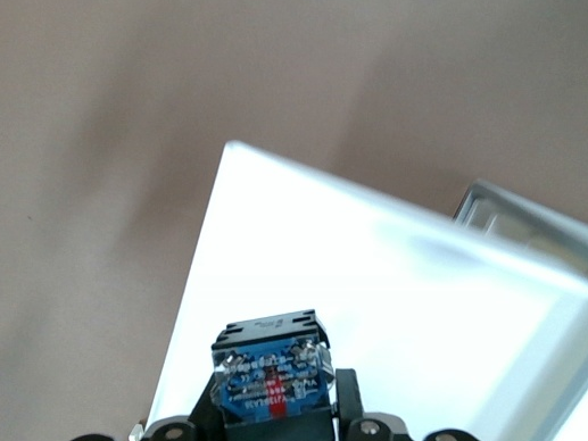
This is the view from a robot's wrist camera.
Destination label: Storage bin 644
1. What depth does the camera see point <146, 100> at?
47.7cm
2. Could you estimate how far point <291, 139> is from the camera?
47.4cm
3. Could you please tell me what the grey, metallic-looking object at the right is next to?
The bright white panel-like object.
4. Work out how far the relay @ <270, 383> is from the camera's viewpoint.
13.5cm
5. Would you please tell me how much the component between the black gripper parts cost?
Sorry, I can't tell from a photo.
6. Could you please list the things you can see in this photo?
I can see a component with a clear case and a blue inside, black gripper parts, a bright white panel-like object and part of a grey, metallic-looking object, against a beige-brown surface.
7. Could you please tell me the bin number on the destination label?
Bin 644.
